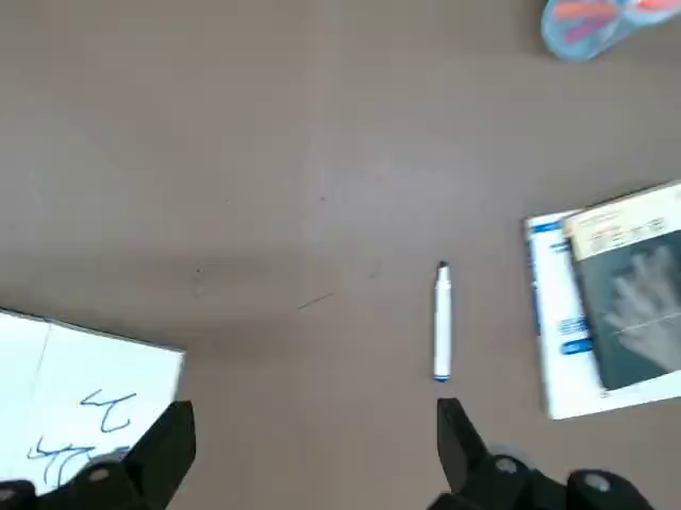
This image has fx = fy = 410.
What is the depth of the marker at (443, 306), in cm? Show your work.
Actual size ≈ 13.5 cm
Edges: (442, 380), (444, 262)
Size in pixels = sqrt((444 - 442)^2 + (380 - 262)^2) = 118 px
Depth = focal length * actual size / size in pixels = 410 * 13.5 / 118 = 46.9 cm
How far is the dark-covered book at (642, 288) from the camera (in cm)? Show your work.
Actual size ≈ 21.0 cm
Edges: (620, 199), (663, 374)
Size in pixels = sqrt((663 - 620)^2 + (374 - 199)^2) = 180 px
Depth = focal length * actual size / size in pixels = 410 * 21.0 / 180 = 47.8 cm
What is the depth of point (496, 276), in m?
0.47
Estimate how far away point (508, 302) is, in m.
0.47
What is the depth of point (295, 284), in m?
0.45
